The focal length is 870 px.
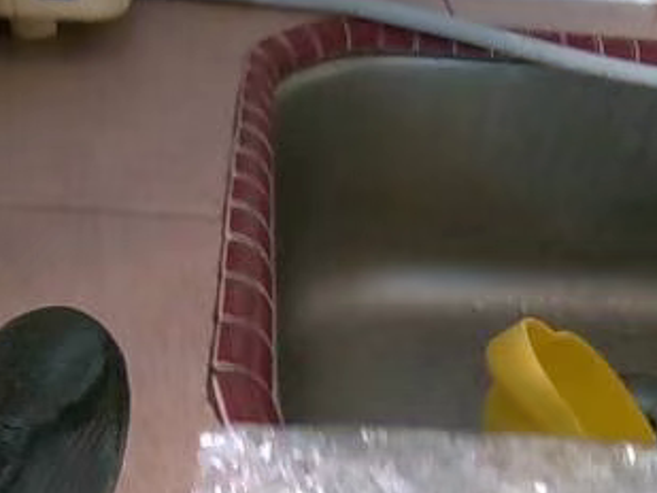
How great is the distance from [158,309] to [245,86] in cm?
14.7

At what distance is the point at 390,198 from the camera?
0.447 metres

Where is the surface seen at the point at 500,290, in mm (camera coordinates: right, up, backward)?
(97, -25, -483)

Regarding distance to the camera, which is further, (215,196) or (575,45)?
(575,45)

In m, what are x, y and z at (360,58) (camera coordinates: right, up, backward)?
(0.015, 0.088, -0.417)

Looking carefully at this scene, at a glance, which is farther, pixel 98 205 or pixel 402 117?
pixel 402 117

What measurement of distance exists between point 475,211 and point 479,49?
0.085 meters

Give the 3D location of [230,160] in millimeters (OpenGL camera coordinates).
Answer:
(-33, 29, -297)

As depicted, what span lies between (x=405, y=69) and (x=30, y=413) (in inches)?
14.37

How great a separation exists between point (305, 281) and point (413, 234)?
71 millimetres

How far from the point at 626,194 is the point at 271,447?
385 mm

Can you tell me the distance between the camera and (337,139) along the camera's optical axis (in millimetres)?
417

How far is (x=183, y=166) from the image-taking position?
0.292 metres

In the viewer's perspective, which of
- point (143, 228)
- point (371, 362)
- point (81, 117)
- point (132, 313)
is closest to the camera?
point (132, 313)

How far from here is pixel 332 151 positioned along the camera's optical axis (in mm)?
418

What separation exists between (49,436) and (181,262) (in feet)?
0.559

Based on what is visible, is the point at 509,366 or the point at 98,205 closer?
the point at 98,205

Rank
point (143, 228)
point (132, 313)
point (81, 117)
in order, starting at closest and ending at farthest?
point (132, 313) < point (143, 228) < point (81, 117)

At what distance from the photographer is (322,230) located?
0.428 m

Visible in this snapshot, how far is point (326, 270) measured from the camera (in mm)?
435

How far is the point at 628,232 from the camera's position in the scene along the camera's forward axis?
1.572 ft

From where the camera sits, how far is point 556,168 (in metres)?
0.454

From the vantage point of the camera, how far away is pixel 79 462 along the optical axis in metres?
0.084
